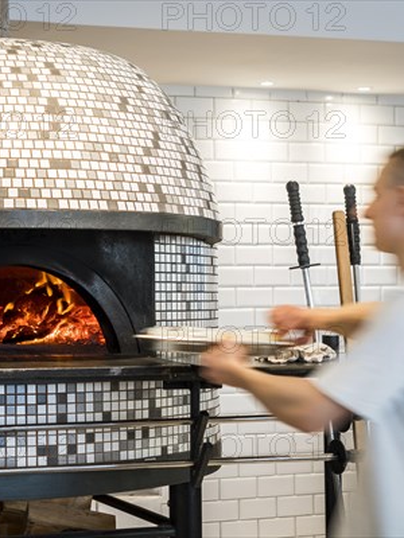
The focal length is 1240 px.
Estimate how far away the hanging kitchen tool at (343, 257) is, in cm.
436.7
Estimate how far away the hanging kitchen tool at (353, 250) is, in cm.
415.2
